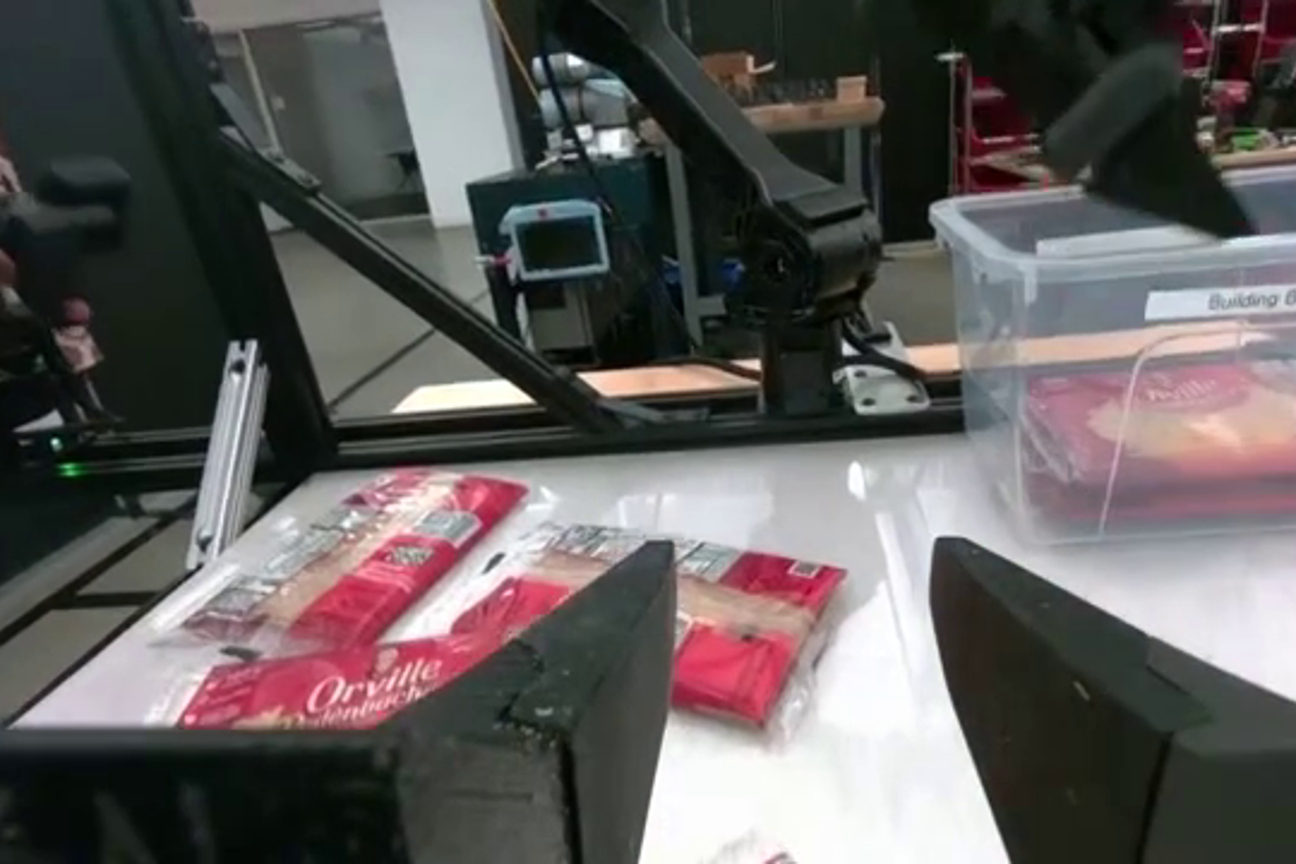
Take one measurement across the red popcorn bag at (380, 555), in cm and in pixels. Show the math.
Real size ≈ 15.4 cm
Opposite edges: (247, 644), (493, 481)
Size in the image = √((493 - 247)² + (644 - 481)²) = 295 px
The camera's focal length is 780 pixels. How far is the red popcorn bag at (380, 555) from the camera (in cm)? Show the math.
Depth = focal length × real size / size in the image = 780 × 15.4 / 295 = 40.7 cm
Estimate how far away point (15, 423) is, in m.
0.556
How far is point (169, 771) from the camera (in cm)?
3.5
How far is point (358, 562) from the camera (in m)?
0.398
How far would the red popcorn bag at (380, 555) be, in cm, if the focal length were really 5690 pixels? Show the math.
Depth = focal length × real size / size in the image = 5690 × 15.4 / 295 = 297.0 cm
